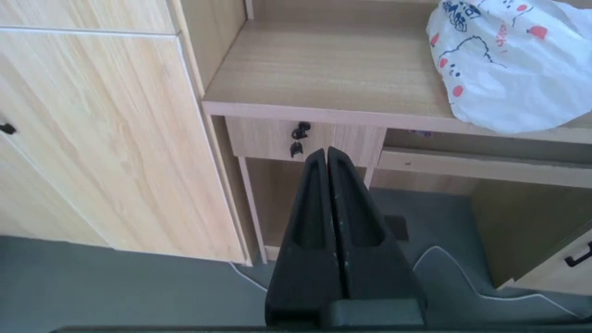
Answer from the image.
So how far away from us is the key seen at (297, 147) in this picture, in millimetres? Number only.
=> 528
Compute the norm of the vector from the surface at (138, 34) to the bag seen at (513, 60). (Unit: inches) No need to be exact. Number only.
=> 20
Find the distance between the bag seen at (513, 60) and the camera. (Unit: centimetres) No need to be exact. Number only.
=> 41
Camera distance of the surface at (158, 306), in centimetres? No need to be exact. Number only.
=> 91
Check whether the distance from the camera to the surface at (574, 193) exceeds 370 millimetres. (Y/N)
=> Y
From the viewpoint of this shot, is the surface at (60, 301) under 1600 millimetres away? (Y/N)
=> Y
